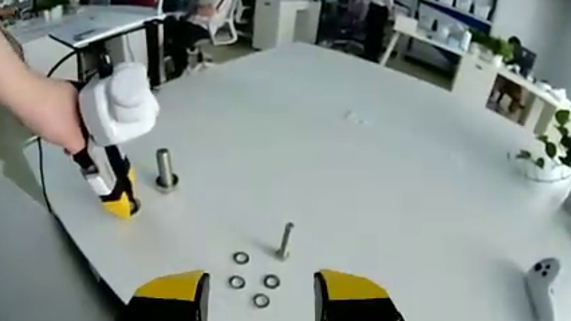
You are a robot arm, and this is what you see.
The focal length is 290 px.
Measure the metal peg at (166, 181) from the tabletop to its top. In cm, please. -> 6.3 centimetres
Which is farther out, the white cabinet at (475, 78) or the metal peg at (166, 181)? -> the white cabinet
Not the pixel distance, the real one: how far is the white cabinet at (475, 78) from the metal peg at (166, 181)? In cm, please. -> 335.3 centimetres
